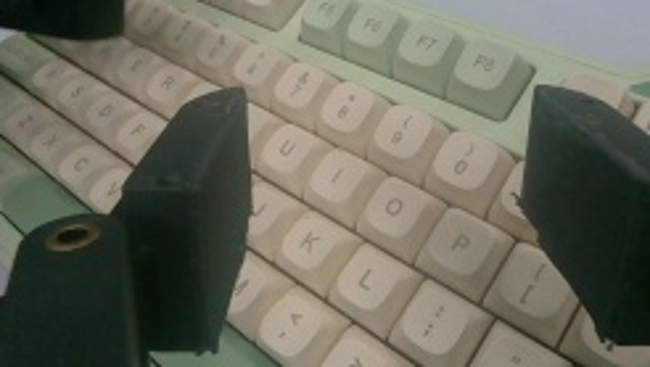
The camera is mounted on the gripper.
Who's farther from the camera here, the point at (638, 349) or the point at (244, 275)?
the point at (244, 275)

Along the viewing direction, how far away is the keyboard at (371, 146), in inches? A rough figure will do.
6 inches

Is the point at (350, 215) more than 3.6 inches from where the picture was taken?
yes

Does the point at (125, 64) appear closer to the camera than the point at (365, 138) in this picture?
no

So how far away from us is the point at (439, 228) in this picture, in inches? A rough figure will do.
5 inches

How far from the camera would you say the point at (154, 270) is, in inches? A rough figure will do.
3 inches

Quick check: how far is the keyboard at (371, 146) from the point at (125, 64), in inches? A rough figure will do.
4 inches

